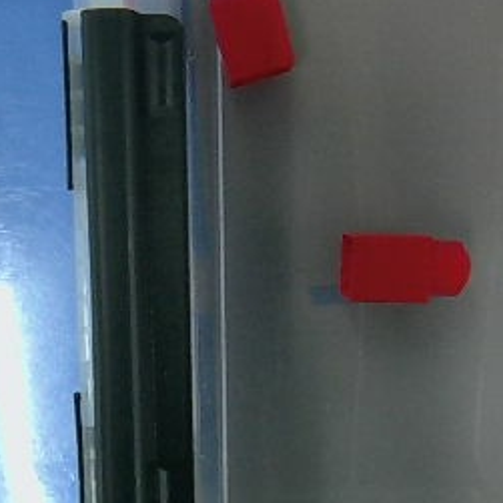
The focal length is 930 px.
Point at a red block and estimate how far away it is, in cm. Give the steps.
Position in the image: (247, 11)
Endpoints: (212, 23), (281, 7)
Apparent span = sqrt((281 - 212)^2 + (23 - 7)^2) = 71 px
Physical span ≈ 3.1 cm
Distance = focal length * physical span / apparent span = 930 * 3.1 / 71 = 40.6 cm
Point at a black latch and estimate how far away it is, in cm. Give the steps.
Position in the image: (127, 105)
Endpoints: (91, 288), (189, 285)
Apparent span = sqrt((189 - 91)^2 + (288 - 285)^2) = 98 px
Physical span ≈ 3.2 cm
Distance = focal length * physical span / apparent span = 930 * 3.2 / 98 = 30.4 cm
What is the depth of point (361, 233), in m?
0.44
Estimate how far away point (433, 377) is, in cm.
47.2
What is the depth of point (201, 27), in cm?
45.1
